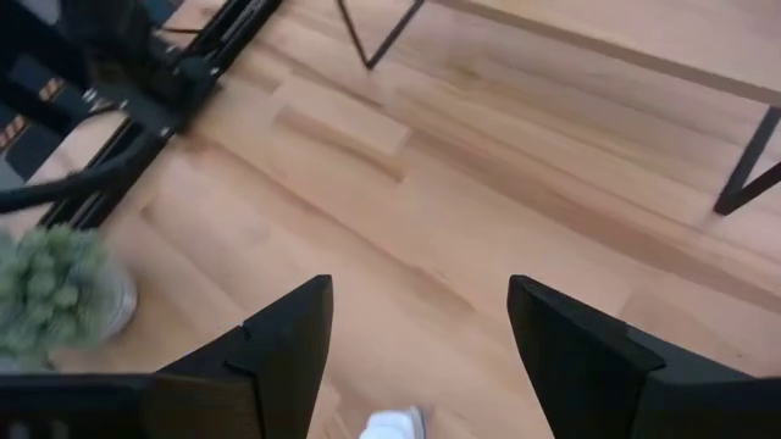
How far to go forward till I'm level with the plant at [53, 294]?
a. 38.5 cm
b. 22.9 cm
b
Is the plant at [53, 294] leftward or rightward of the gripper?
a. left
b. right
a
